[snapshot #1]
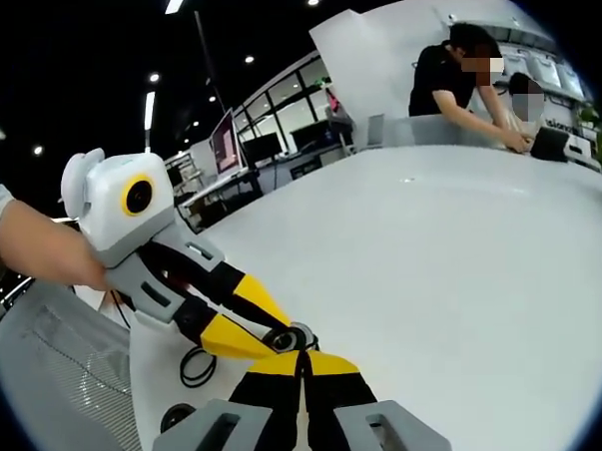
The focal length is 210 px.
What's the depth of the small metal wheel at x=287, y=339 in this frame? 125 millimetres
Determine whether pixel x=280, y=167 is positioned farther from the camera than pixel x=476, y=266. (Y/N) Y
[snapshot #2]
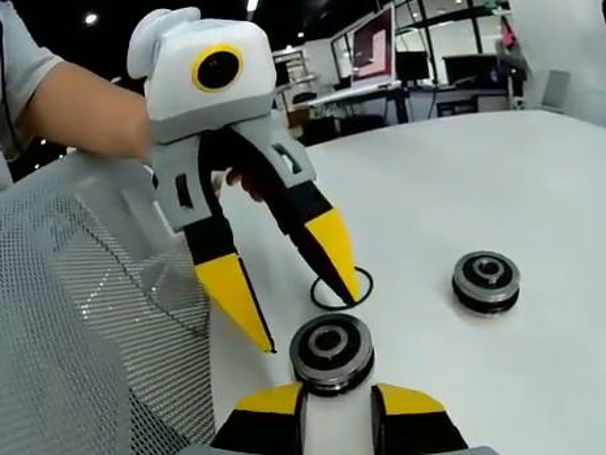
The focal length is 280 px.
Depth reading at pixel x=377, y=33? 654 millimetres
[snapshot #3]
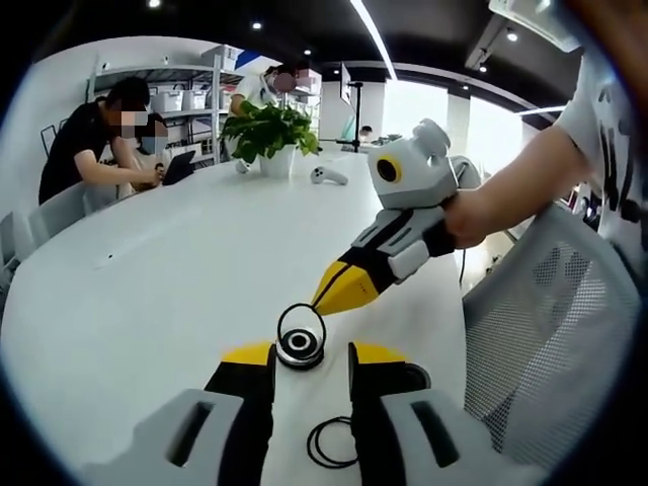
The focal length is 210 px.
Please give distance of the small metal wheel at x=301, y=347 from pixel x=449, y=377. 149 millimetres
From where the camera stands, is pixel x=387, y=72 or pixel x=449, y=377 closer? pixel x=449, y=377
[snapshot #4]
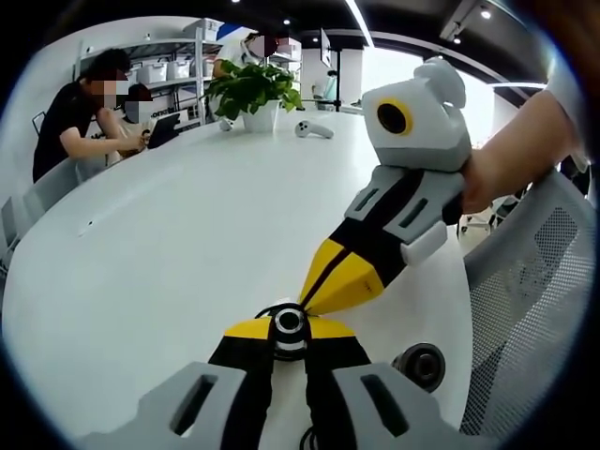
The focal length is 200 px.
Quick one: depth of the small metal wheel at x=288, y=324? 121 millimetres
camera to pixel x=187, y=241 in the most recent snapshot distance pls 212 millimetres
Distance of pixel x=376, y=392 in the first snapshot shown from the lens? 88 millimetres
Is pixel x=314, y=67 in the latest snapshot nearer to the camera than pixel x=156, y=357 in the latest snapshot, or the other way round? pixel x=156, y=357 in the latest snapshot
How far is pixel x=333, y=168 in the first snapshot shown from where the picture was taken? 755 millimetres
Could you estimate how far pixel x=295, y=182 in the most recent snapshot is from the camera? 328 millimetres
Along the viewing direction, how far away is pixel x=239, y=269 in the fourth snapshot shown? 182 millimetres
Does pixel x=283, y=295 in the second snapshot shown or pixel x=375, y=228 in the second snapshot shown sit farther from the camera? pixel x=375, y=228 in the second snapshot shown
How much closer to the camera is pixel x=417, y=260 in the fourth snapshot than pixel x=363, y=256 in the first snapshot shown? 114 millimetres
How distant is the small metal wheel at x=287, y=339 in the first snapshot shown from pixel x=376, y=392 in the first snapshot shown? 68 millimetres
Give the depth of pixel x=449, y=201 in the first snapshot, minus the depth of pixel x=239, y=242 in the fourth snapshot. 35 millimetres
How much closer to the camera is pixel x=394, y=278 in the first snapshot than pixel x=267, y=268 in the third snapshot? 129 millimetres
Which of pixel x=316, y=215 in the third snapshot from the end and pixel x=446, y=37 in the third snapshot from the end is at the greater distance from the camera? pixel x=446, y=37 in the third snapshot from the end
